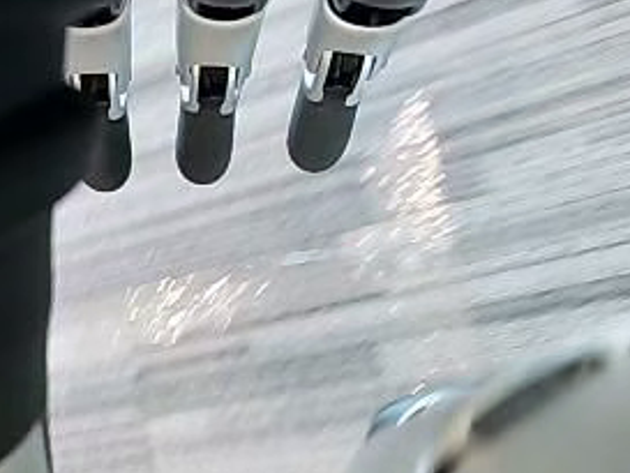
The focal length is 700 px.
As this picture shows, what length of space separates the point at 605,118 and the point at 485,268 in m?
0.147

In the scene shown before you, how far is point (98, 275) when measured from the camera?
636 mm

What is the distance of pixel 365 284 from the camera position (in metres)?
0.597

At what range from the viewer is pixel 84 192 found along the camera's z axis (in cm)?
65.2

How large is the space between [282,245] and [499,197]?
0.581 feet

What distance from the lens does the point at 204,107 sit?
17.5 centimetres

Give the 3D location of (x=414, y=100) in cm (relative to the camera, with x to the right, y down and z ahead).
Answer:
(8.2, -11.6, 62.9)

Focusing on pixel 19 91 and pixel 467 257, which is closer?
pixel 19 91

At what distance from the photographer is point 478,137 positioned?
24.27 inches

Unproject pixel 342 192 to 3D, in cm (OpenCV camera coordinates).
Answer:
(2.3, -3.8, 62.6)

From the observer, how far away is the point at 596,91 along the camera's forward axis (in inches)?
23.94

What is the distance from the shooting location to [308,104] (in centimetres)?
18.1

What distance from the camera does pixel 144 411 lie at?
0.610 m

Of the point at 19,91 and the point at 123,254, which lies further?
the point at 123,254

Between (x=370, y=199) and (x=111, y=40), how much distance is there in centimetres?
49.5

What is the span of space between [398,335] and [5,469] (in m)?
0.537

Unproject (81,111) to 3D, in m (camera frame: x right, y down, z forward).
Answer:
(-0.020, -0.011, 0.059)

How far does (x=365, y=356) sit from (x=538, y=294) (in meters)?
0.137

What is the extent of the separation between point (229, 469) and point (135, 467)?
88 millimetres

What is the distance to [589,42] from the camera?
2.013ft
